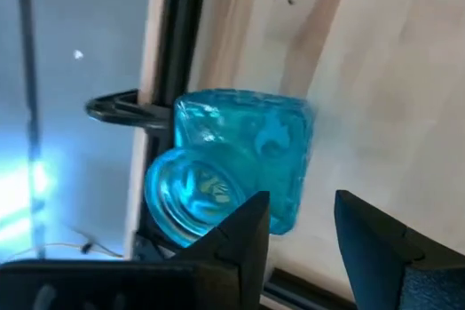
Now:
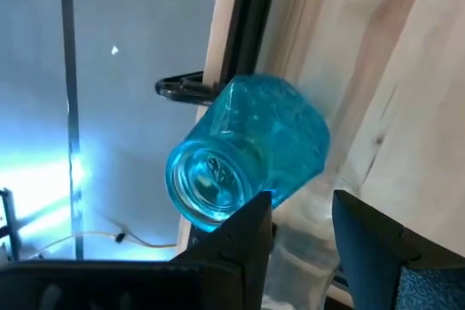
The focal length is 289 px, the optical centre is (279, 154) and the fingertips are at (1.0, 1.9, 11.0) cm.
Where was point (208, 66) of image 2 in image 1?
[144, 84]
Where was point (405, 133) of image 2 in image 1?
[330, 152]
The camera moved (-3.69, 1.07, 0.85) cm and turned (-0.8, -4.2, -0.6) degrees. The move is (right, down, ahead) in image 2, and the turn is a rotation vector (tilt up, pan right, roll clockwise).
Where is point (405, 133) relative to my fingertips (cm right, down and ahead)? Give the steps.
In image 1: (330, 152)
Lens distortion: small
With the camera's turn undone = (330, 152) rotated by (0.8, 4.2, 0.6) degrees = (352, 149)
Parallax in x = 352 - 405 = -53 px
Pixels from centre = 352 - 279 = 73 px
Depth = (focal length * move right - pixels from centre * move ahead) / parallax = (289 * (-3.69) - 73 * 0.85) / (-53) = (-1066.41 - 62.05) / (-53) = -1128.46 / (-53) = 21.3 cm
Right of the camera = (x - centre x) * depth / focal length = (405 - 279) * 21.3 / 289 = 9.3 cm
Down from the camera = (y - centre y) * depth / focal length = (133 - 154) * 21.3 / 289 = -1.5 cm
Offset = (right, down, depth) - fingertips = (9.3, -1.5, 21.3) - (1.0, 1.9, 11.0) = (8.3, -3.4, 10.3) cm
If I closed now, would that point be between the fingertips? no
